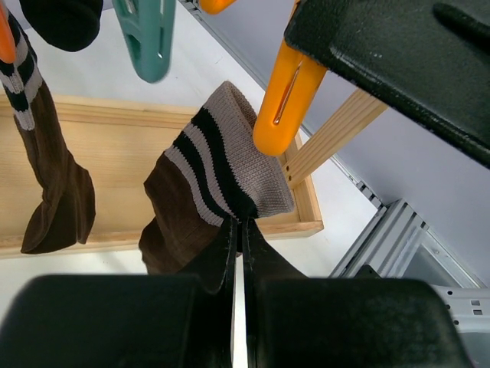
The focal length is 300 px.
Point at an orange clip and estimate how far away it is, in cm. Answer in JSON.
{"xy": [296, 77], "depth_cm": 9.3}
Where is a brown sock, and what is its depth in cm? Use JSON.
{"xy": [213, 176], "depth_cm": 14.2}
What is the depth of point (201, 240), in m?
0.158
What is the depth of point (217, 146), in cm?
13.8
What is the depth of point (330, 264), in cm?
55.3
